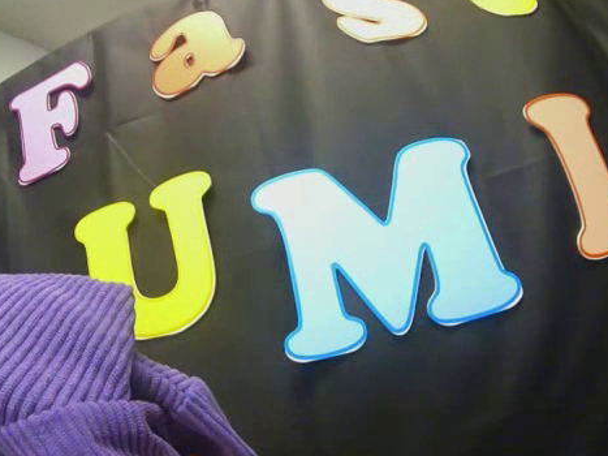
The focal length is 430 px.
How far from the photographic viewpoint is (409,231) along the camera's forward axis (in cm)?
58.6

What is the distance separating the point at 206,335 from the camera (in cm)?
61.2

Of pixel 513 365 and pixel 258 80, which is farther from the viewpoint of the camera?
pixel 258 80

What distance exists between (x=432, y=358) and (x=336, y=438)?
0.589 feet

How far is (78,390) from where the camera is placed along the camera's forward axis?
8.9cm

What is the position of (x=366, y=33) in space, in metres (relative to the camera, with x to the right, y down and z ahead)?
(0.147, -0.416, 0.716)

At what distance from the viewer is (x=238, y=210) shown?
66.9 cm

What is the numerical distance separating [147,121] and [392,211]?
529mm

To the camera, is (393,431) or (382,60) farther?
(382,60)

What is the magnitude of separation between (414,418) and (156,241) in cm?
53.4

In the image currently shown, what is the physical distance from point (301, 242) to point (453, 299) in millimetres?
240

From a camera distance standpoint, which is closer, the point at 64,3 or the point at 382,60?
the point at 382,60

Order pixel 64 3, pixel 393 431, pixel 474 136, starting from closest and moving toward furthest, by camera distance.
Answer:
pixel 393 431
pixel 474 136
pixel 64 3

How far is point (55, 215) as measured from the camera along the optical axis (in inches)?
31.19

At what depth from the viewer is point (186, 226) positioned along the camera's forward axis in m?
0.684

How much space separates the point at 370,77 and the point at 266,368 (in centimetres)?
56.2

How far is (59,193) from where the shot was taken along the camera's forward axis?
80.7cm

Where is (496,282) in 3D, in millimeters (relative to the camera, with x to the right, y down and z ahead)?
(279, 75, 542)

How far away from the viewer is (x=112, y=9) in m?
2.103

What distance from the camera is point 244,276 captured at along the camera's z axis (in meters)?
0.629

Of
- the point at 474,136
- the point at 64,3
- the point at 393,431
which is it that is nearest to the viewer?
the point at 393,431

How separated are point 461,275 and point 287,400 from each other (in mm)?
314

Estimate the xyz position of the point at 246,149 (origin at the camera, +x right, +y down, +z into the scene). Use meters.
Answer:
(-0.093, -0.154, 0.701)
